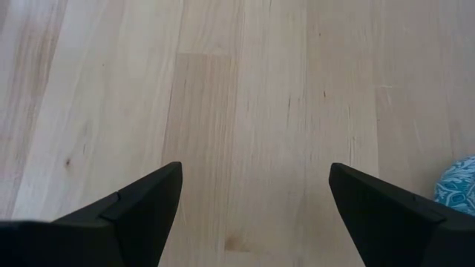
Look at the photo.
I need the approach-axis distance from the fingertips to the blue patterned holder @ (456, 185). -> About 1.7 centimetres, forward only.
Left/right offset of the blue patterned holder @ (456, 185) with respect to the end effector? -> For the blue patterned holder @ (456, 185): 11.1 centimetres right.
